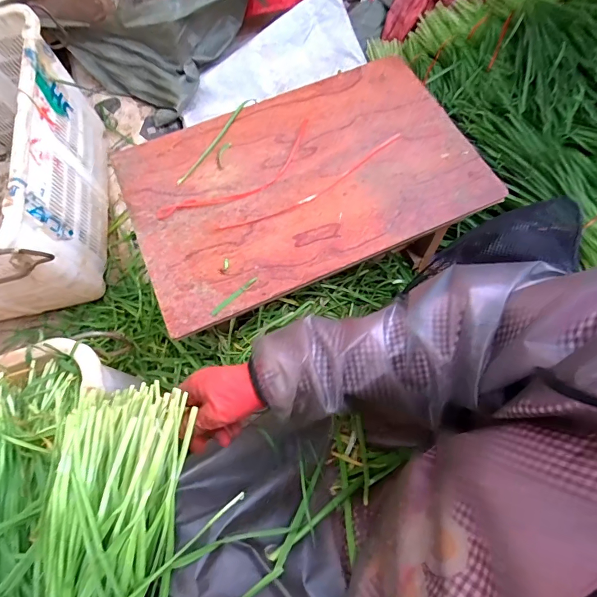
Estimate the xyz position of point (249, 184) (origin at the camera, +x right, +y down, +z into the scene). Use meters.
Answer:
(-0.087, -0.202, 0.690)

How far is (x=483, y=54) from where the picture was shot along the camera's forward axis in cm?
115.8

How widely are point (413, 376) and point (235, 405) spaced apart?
0.181 m

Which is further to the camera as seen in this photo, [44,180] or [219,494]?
[44,180]

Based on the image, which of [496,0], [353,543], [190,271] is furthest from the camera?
[496,0]

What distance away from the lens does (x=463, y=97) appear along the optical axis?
3.270 ft

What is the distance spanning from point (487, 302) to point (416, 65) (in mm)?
1146

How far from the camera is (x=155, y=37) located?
1.250m

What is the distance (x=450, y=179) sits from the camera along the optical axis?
0.679 m

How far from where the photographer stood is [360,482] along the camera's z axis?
465 millimetres

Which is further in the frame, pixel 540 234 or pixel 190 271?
pixel 190 271

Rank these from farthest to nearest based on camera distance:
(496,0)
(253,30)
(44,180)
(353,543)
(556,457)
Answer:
(253,30), (496,0), (44,180), (353,543), (556,457)

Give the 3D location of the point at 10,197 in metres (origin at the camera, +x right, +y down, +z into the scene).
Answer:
(-0.544, -0.190, 0.734)

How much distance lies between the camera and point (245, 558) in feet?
1.250

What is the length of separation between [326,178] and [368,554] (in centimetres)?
56.0

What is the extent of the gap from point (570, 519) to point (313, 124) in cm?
71.4

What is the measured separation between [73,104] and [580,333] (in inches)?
50.19

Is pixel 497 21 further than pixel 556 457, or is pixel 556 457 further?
pixel 497 21

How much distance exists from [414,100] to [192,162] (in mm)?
434

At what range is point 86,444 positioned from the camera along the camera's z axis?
33.6cm

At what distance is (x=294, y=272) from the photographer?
0.616 metres

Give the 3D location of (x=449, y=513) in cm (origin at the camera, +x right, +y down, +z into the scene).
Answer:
(10.6, 15.2, 27.5)

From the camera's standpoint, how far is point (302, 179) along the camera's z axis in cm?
69.6
